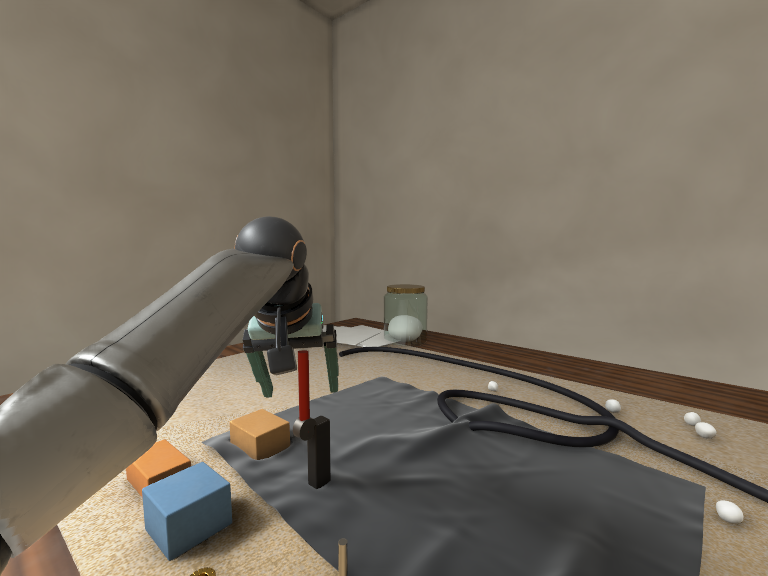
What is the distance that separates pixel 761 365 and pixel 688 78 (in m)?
0.97

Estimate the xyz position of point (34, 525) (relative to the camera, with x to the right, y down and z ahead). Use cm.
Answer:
(-15.7, 10.7, 16.7)

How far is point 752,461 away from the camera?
649mm

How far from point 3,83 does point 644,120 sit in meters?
2.17

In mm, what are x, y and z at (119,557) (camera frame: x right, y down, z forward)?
(-318, 324, 446)

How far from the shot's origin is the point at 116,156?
1454 mm

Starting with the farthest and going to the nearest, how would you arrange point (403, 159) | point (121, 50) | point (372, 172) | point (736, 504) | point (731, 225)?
point (372, 172), point (403, 159), point (121, 50), point (731, 225), point (736, 504)

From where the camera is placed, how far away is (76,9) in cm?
132.9

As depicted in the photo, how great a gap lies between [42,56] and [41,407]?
171.3 cm

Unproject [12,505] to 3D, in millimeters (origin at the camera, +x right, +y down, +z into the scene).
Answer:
(-158, 92, 158)

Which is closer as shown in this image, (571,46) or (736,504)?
(736,504)

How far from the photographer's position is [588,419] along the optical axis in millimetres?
758

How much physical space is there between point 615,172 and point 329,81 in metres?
1.69

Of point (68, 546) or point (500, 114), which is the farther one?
point (500, 114)

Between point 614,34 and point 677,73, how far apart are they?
0.27m

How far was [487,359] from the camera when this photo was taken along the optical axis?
123.5 cm

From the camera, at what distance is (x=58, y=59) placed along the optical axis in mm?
1302

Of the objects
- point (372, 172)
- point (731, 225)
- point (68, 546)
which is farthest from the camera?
point (372, 172)

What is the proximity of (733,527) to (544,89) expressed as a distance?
1.54m

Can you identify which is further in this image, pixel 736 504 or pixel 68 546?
pixel 736 504

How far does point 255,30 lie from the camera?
185.7 centimetres

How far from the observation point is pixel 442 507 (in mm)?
531

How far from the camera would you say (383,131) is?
2056 mm
